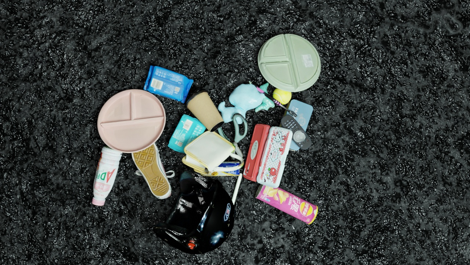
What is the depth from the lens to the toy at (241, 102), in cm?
118.8
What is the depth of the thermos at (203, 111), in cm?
114.8
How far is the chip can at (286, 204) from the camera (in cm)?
117.6
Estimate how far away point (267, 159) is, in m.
1.11
